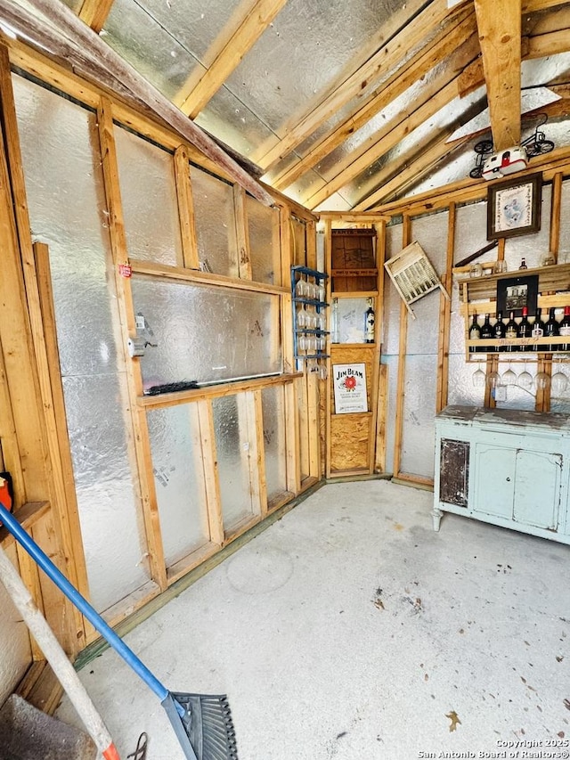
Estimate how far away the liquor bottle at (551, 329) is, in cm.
244.1
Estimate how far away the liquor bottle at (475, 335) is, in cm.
274.2
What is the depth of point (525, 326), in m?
2.535
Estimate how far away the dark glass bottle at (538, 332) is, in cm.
247.9
